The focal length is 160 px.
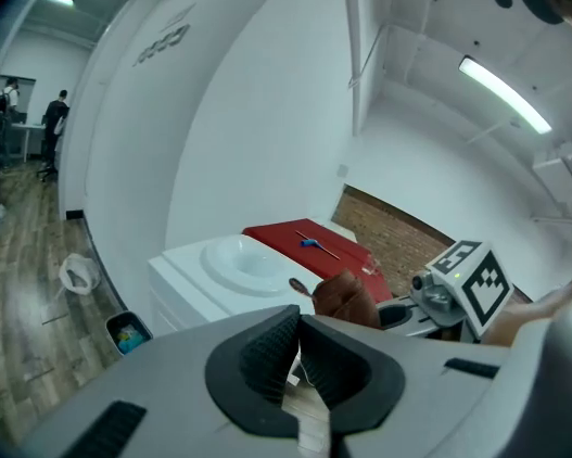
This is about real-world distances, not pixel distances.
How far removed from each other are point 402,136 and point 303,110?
7.445 feet

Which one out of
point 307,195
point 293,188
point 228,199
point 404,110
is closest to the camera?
point 228,199

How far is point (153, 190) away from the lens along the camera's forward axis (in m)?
0.403

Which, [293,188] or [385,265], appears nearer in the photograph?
[293,188]

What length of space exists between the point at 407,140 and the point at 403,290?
96.39 inches

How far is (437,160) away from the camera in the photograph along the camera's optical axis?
71.23 inches

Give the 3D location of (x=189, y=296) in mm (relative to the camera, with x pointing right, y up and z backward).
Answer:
(-133, -91, -198)

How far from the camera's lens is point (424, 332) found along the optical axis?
0.101 meters

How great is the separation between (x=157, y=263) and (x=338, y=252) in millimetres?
964

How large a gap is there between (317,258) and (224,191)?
521 millimetres

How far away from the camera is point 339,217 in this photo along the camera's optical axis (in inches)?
103.71

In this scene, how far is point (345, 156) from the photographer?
92.55 inches

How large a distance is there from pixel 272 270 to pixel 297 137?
77.5 centimetres

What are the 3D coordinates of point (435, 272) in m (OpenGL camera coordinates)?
(0.157, -0.046, -0.130)

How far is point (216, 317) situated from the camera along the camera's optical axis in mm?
186

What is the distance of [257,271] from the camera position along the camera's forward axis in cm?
29.2

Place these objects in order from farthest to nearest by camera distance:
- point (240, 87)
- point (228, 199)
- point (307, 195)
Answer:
point (307, 195) > point (228, 199) > point (240, 87)

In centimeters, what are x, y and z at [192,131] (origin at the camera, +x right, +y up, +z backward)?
(-22.9, 23.7, -34.2)

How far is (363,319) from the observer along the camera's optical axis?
0.470ft

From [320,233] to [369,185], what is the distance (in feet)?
5.104

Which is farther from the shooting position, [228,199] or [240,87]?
[228,199]

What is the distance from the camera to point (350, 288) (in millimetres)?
153
